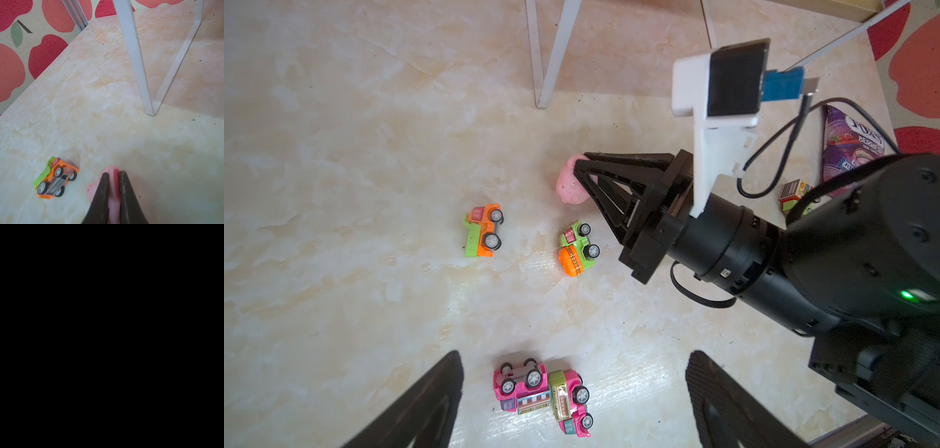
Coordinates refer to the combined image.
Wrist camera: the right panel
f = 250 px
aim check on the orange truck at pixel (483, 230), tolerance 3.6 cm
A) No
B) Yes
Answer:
A)
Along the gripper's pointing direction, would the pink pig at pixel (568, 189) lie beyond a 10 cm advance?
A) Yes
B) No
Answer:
A)
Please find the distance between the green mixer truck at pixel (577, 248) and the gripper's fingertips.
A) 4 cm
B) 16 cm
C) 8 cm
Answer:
B)
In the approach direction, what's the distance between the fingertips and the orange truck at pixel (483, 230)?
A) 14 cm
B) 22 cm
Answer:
A)
